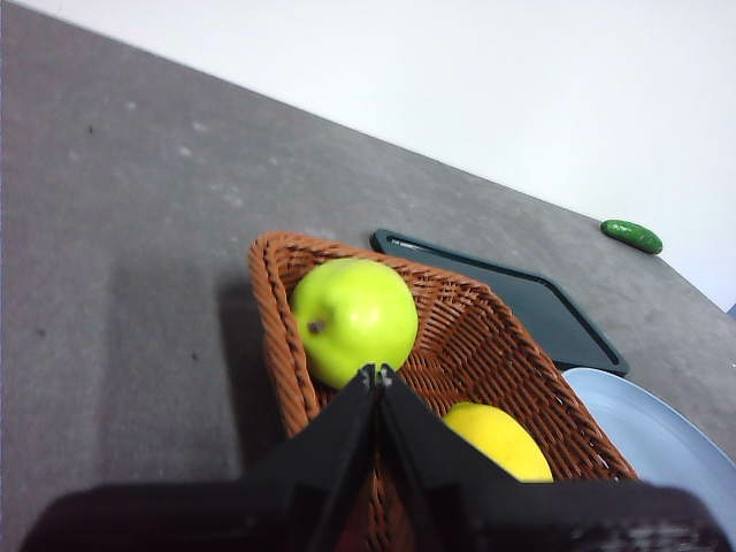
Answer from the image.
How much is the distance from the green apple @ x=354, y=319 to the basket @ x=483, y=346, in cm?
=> Approx. 14.6 centimeters.
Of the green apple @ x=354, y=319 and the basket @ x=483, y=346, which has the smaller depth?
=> The green apple.
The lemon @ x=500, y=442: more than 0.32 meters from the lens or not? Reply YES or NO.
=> NO.
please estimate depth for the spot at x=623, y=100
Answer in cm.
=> Approx. 92.7 centimeters.
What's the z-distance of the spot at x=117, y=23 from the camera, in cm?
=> Approx. 63.7 centimeters.
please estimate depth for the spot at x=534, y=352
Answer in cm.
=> Approx. 34.7 centimeters.
